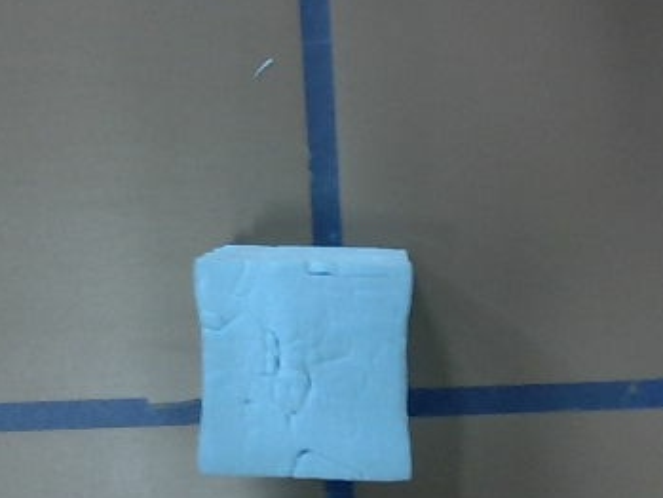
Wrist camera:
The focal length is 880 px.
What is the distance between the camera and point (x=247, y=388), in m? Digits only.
0.240
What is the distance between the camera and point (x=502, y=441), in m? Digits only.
0.298
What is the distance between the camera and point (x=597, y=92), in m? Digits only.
0.288
